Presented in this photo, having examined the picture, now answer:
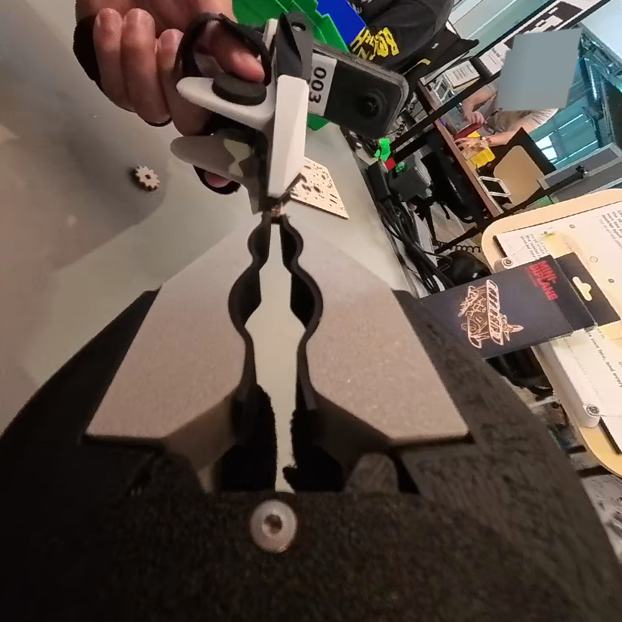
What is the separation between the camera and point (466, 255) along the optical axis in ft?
7.122

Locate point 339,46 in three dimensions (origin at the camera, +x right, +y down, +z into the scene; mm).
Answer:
(46, -444, 597)

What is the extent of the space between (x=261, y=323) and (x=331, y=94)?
0.575ft

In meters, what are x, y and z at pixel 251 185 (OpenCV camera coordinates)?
(-0.029, -0.062, 0.179)

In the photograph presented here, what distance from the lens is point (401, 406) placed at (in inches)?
2.88

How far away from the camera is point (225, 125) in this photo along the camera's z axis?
0.657 ft

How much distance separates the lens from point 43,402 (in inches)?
2.70

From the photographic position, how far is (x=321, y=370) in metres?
0.078

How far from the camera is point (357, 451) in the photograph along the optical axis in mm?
73

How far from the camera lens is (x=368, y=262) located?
1.737ft

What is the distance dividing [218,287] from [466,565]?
0.228 feet

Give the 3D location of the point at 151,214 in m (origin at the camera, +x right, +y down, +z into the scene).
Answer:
(-0.113, -0.069, 0.258)

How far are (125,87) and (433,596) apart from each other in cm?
23.4

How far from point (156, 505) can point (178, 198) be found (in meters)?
0.271

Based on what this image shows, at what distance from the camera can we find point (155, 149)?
28.6 centimetres

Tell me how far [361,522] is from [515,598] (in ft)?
0.058

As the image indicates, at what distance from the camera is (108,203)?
0.763 ft
